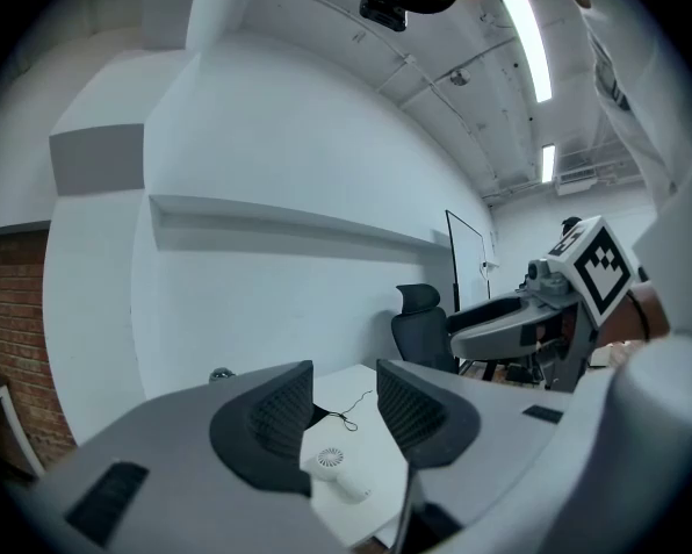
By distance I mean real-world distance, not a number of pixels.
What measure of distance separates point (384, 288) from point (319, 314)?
49.1 cm

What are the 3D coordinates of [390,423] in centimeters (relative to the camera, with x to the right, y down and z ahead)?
(2.4, 7.9, 7.7)

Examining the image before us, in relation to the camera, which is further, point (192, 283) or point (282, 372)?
point (192, 283)

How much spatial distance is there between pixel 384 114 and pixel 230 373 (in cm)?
207.7

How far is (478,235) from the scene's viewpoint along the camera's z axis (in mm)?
1855

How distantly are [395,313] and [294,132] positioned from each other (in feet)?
3.94

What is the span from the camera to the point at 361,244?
1.04m

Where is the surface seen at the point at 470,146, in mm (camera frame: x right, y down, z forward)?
(1944, -2023, 2004)

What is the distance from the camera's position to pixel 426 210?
1.34 m

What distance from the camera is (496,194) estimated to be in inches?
130.47

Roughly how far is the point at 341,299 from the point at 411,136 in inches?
71.67

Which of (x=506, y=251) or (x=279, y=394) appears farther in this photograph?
(x=506, y=251)

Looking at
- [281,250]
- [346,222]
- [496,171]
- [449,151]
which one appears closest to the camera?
[281,250]

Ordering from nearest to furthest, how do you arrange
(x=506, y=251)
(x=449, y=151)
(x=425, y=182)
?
(x=425, y=182), (x=449, y=151), (x=506, y=251)

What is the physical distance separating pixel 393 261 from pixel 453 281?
112.2 centimetres

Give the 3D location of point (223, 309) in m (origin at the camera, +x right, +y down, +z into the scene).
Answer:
(-0.470, 0.126, 0.588)

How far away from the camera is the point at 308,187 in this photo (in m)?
0.69

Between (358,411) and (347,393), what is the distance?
0.12m

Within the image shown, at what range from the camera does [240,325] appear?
620mm

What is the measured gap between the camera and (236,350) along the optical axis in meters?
0.59

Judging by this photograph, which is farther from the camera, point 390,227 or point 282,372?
point 390,227

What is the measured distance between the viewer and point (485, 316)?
186 millimetres

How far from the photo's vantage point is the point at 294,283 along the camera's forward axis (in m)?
0.77
